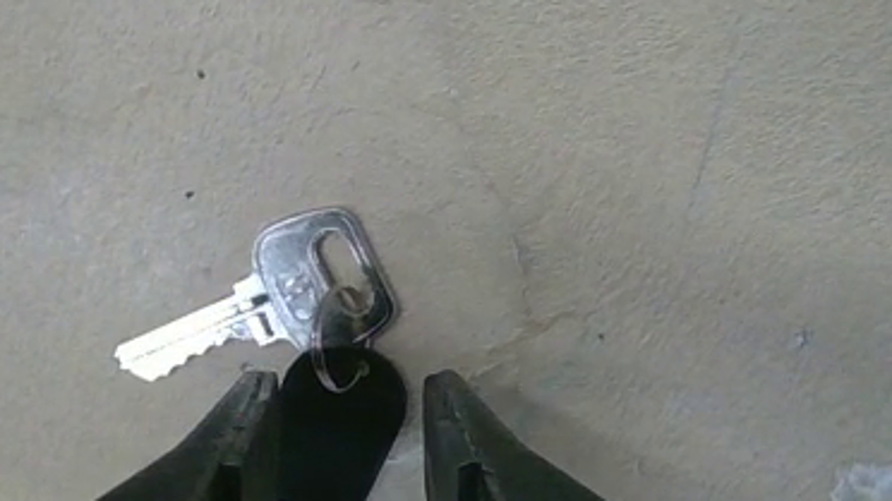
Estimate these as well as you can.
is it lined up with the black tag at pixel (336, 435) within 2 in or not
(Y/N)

Y

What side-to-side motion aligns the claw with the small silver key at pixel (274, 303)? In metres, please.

left: 0.013 m

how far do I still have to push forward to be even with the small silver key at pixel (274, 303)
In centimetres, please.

about 2.0 cm

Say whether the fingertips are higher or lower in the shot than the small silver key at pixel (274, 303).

lower

